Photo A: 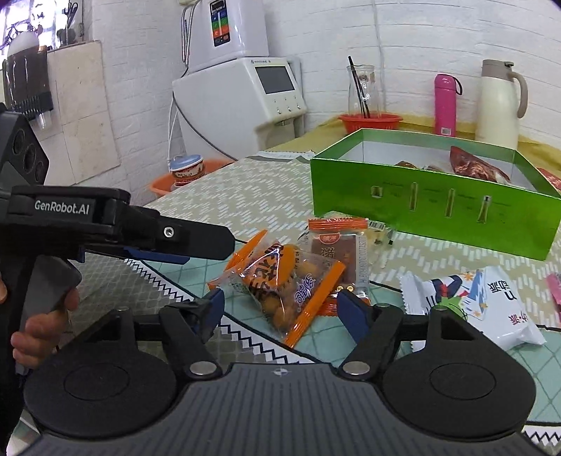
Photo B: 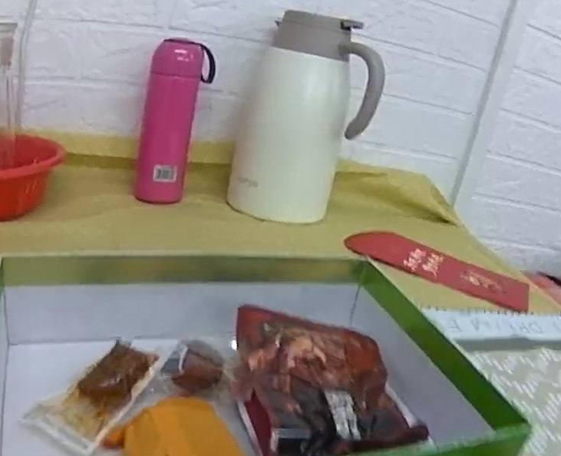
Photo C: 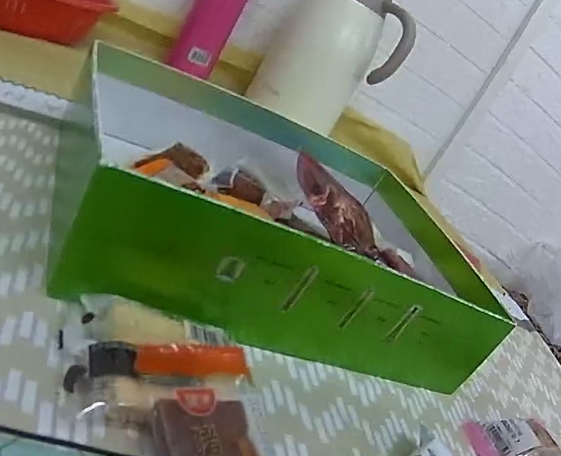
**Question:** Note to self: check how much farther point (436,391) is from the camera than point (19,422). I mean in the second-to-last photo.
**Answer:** 4.7 centimetres.

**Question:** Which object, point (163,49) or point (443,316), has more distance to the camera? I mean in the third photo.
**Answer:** Point (163,49).

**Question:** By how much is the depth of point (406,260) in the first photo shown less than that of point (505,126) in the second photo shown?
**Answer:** 65.6 centimetres.

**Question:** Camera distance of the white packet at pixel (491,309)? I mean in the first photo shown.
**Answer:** 11.7 centimetres.

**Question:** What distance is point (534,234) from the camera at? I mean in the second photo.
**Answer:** 96.7 centimetres.

